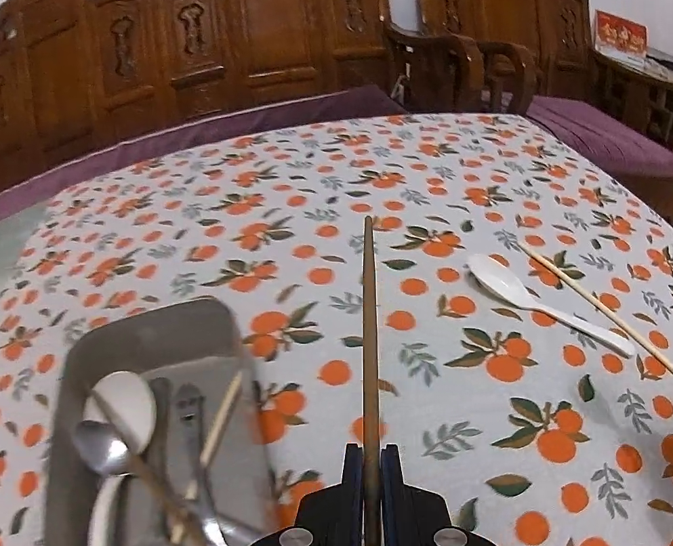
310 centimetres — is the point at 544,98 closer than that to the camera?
yes
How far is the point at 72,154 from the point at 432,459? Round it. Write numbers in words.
one hundred thirty-seven centimetres
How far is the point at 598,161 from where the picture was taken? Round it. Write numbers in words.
eighty-four centimetres
